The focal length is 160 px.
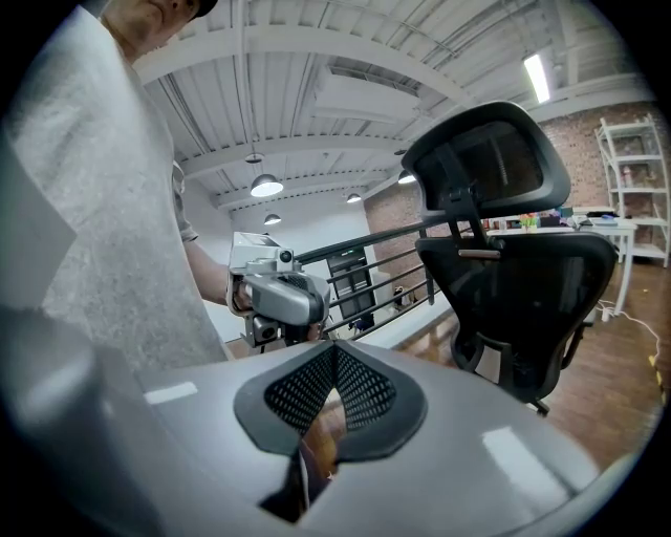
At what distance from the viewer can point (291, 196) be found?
220.02 inches

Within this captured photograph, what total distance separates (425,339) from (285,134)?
3397 mm

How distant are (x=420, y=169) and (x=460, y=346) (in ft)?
2.45

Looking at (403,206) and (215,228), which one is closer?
(215,228)

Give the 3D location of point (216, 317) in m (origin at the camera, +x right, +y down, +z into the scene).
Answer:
(-2.671, 1.145, 2.939)

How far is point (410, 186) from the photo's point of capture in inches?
173.48

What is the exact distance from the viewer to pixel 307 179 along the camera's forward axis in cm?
424.0

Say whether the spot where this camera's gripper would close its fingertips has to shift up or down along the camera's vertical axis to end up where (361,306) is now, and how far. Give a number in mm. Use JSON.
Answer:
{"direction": "down", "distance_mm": 1977}

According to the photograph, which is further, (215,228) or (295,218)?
(295,218)

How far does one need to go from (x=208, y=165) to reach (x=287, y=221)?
3.81 metres

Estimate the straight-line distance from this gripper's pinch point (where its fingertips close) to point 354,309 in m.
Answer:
7.72

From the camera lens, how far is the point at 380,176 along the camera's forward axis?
16.639 ft

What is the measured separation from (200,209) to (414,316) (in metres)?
4.13

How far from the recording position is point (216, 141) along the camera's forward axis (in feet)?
5.48

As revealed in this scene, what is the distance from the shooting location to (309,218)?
5.93 m

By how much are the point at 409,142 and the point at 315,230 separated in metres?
4.27

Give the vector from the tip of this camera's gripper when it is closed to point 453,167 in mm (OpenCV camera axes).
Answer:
(209, -224, 106)

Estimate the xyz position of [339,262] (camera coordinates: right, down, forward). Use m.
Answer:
(0.096, -0.131, 7.027)

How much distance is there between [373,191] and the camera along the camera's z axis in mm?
5727

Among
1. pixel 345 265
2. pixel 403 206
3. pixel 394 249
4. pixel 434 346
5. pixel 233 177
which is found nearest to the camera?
pixel 434 346

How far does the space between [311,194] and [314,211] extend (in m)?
0.67

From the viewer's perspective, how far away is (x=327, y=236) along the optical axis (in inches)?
246.19

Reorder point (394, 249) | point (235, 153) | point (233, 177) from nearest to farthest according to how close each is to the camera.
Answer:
point (235, 153)
point (233, 177)
point (394, 249)

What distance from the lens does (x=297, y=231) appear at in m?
5.82

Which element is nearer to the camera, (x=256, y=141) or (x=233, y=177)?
(x=256, y=141)

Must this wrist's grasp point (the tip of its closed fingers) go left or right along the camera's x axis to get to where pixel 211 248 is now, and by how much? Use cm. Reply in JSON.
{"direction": "left", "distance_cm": 282.9}

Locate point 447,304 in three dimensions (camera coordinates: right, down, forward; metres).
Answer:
(1.176, 0.417, 1.475)
